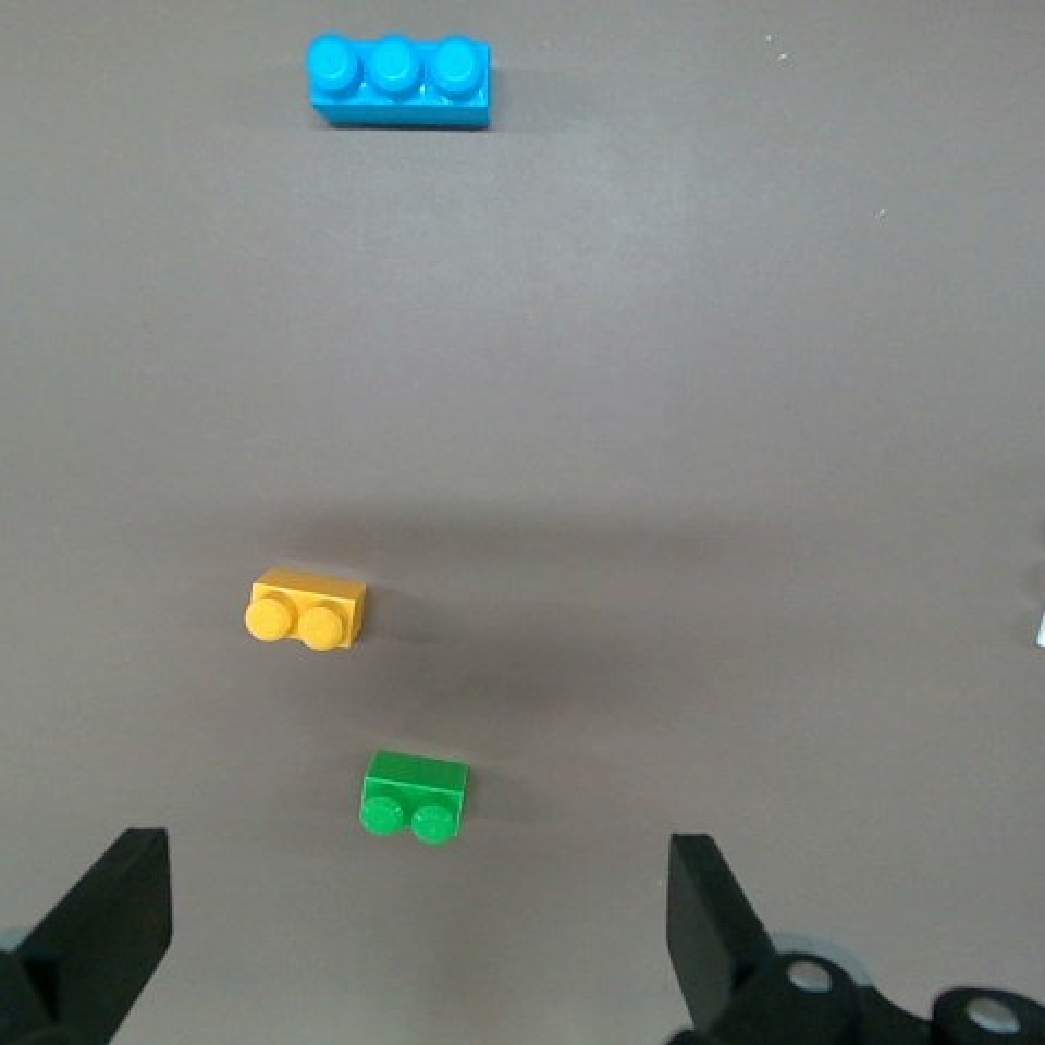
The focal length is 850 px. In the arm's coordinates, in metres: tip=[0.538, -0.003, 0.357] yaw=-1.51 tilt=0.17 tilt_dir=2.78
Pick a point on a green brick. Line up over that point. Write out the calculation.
Green brick: pixel (414, 793)
Going straight down, the gripper lands at: (499, 491)
Offset right in the picture ≈ -0.054 m
Offset up in the picture ≈ -0.181 m
Picture right, in the arm's axes = (cos(yaw), sin(yaw)) = (cos(-1.51), sin(-1.51)) = (0.061, -0.998)
Picture up, in the arm's axes = (-sin(yaw), cos(yaw)) = (0.998, 0.061)
Move = offset right · picture right + offset up · picture up = -0.054 · (0.061, -0.998) + (-0.181) · (0.998, 0.061) = (-0.184, 0.043) m
Target = tip + move = (0.538, -0.003) + (-0.184, 0.043) = (0.354, 0.040) m
Distance to move = √((-0.184)² + 0.043²) = 0.189 m
Lined up to begin with (within 0.02 m)? 0.189 ≥ 0.02, so no
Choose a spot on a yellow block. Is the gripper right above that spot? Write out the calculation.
Yellow block: pixel (308, 608)
Going straight down, the gripper lands at: (499, 491)
Offset right in the picture ≈ -0.112 m
Offset up in the picture ≈ -0.060 m
Picture right, in the arm's axes = (cos(yaw), sin(yaw)) = (cos(-1.51), sin(-1.51)) = (0.061, -0.998)
Picture up, in the arm's axes = (-sin(yaw), cos(yaw)) = (0.998, 0.061)
Move = offset right · picture right + offset up · picture up = -0.112 · (0.061, -0.998) + (-0.060) · (0.998, 0.061) = (-0.067, 0.108) m
Target = tip + move = (0.538, -0.003) + (-0.067, 0.108) = (0.471, 0.105) m
Distance to move = √((-0.067)² + 0.108²) = 0.127 m
Lined up (within 0.02 m)? 0.127 ≥ 0.02, so no
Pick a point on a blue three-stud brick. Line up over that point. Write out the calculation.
Blue three-stud brick: pixel (395, 81)
Going straight down, the gripper lands at: (499, 491)
Offset right in the picture ≈ -0.048 m
Offset up in the picture ≈ 0.221 m
Picture right, in the arm's axes = (cos(yaw), sin(yaw)) = (cos(-1.51), sin(-1.51)) = (0.061, -0.998)
Picture up, in the arm's axes = (-sin(yaw), cos(yaw)) = (0.998, 0.061)
Move = offset right · picture right + offset up · picture up = -0.048 · (0.061, -0.998) + 0.221 · (0.998, 0.061) = (0.218, 0.061) m
Target = tip + move = (0.538, -0.003) + (0.218, 0.061) = (0.756, 0.058) m
Distance to move = √(0.218² + 0.061²) = 0.226 m
Lined up to begin with (within 0.02 m)? 0.226 ≥ 0.02, so no
